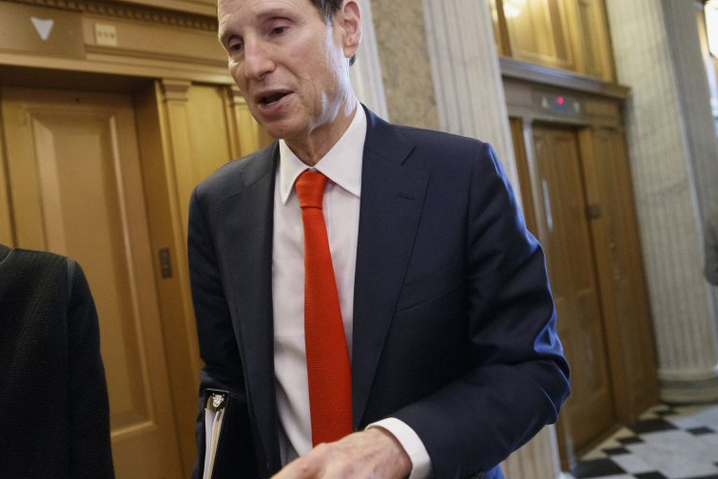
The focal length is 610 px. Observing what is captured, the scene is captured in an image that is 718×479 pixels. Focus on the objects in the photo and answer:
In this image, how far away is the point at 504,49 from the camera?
14.1ft

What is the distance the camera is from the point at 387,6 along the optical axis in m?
2.77

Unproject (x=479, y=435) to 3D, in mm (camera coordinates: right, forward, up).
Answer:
(168, 860, -274)

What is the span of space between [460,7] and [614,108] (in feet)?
9.86

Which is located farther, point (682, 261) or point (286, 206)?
point (682, 261)

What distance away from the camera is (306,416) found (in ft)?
3.53

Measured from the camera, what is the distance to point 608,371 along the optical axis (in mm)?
5051

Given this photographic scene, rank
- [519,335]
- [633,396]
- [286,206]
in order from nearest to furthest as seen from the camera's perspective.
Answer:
[519,335] → [286,206] → [633,396]

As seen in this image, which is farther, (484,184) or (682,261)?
(682,261)

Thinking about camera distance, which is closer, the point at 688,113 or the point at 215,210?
the point at 215,210

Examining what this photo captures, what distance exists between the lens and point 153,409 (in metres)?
2.33

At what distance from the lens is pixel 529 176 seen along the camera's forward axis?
4.20 m

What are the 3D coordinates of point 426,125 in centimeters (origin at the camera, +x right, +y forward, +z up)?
(31, 281, 52)

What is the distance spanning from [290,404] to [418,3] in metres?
2.37

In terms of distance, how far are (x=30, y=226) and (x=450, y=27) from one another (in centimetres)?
210

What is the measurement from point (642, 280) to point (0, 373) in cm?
541

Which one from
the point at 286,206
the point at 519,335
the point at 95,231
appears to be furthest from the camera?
the point at 95,231

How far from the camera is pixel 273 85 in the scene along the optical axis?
1.03m

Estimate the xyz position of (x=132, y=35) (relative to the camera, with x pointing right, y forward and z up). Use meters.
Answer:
(-0.84, 2.22, 0.75)

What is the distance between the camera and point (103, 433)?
1362 millimetres

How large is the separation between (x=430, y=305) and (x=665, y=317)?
5.25 metres

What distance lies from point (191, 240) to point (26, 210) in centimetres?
119

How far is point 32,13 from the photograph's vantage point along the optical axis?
1.98 metres
